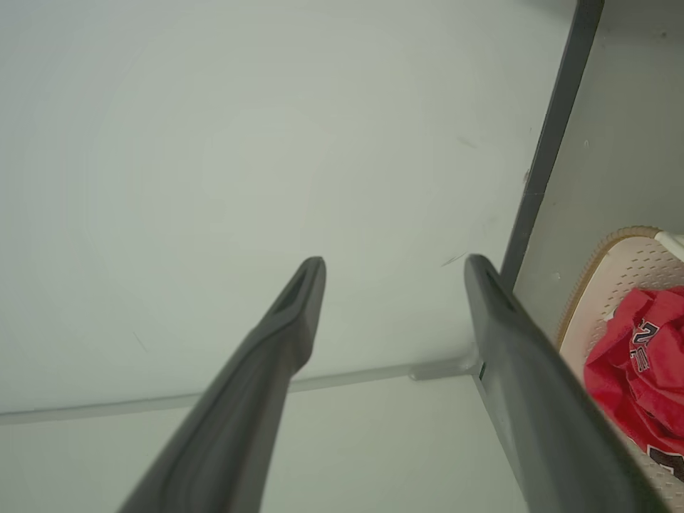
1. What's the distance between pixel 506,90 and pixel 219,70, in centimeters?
43.7
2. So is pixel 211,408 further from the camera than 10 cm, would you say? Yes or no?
No.
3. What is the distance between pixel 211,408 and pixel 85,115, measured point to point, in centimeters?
58.3
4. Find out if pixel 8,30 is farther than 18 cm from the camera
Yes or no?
Yes.
